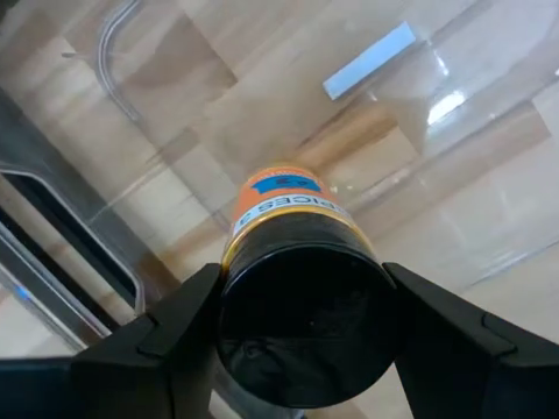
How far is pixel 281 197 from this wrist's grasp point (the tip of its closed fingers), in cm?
2.7

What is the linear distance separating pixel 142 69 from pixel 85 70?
30 millimetres

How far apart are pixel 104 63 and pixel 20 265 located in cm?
11.5

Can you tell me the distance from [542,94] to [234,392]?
226mm

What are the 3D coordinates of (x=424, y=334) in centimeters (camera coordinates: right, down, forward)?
(3.1, 2.7, 8.0)

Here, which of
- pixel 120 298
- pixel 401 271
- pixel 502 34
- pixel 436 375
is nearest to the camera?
pixel 436 375

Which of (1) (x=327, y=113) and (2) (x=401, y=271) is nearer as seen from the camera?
(2) (x=401, y=271)

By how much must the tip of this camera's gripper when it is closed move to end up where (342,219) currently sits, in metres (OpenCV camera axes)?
(0.011, -0.017, -0.001)

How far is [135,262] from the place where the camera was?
0.702ft

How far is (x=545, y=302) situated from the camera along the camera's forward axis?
0.20 metres

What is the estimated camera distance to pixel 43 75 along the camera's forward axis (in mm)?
189

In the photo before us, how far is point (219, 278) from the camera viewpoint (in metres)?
0.09

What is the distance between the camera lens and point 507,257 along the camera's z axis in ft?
0.65

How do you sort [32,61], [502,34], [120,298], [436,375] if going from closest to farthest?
[436,375], [502,34], [32,61], [120,298]

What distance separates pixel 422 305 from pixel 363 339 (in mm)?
16

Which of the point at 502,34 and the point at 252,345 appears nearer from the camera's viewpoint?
the point at 252,345

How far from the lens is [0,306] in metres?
0.24

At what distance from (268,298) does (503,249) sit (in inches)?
6.40

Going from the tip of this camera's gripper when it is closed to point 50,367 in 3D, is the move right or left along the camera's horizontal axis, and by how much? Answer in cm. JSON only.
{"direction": "left", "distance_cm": 2.9}

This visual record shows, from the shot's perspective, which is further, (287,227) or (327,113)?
(327,113)

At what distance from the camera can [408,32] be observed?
166 mm

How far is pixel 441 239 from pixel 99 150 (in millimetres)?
187

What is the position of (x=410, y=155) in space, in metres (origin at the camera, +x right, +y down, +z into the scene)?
(0.063, -0.026, 0.185)

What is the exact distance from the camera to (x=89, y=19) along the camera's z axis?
17.7 cm

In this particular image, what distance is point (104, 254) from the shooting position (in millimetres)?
207

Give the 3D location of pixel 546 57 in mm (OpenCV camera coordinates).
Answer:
(115, -66, 165)

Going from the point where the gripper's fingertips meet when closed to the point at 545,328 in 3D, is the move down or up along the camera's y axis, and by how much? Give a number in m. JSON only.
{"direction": "down", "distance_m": 0.046}
